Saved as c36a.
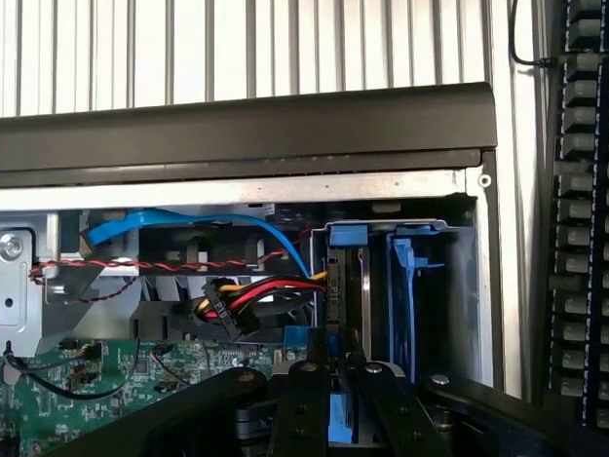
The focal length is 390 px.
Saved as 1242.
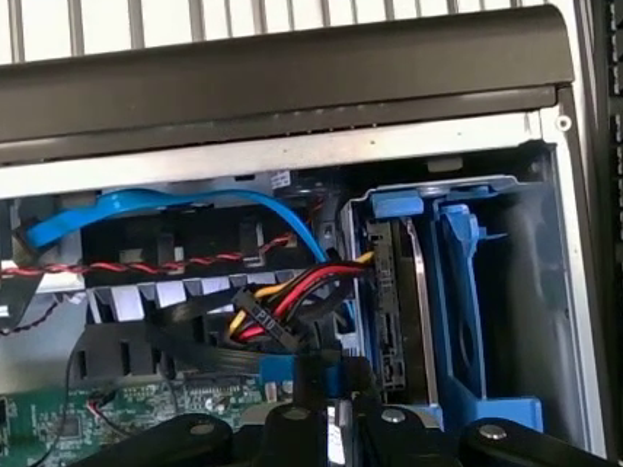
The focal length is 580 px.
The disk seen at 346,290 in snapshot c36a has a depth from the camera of 175mm.
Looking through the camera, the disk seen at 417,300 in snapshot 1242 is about 206mm away.
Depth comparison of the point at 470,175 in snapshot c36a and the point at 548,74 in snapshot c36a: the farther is the point at 548,74 in snapshot c36a.
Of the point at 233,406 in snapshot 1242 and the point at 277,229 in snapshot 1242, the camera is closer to the point at 277,229 in snapshot 1242.
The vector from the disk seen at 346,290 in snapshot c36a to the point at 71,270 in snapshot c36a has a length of 139mm.
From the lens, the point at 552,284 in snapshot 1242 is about 212mm away.
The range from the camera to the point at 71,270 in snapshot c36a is 193mm.
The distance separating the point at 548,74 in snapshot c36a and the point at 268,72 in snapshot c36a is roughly 234mm.
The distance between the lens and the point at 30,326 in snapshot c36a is 252mm.
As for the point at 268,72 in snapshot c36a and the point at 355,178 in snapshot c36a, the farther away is the point at 268,72 in snapshot c36a.
